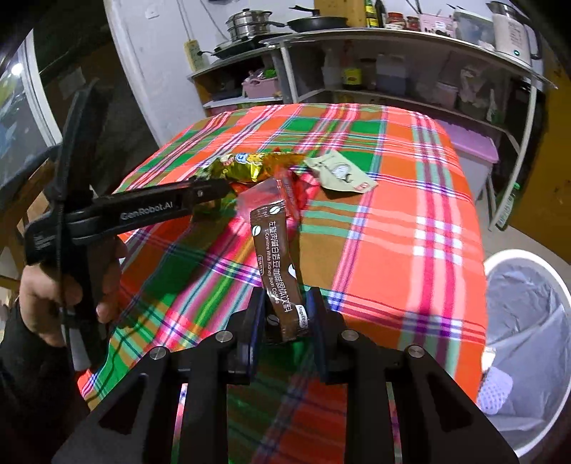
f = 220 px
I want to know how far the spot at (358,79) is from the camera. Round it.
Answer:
Close to 85 cm.
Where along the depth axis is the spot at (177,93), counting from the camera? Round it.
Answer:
The depth is 104 cm.
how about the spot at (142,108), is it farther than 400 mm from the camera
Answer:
Yes.
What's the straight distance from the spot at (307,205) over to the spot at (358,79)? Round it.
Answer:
Just about 108 cm.
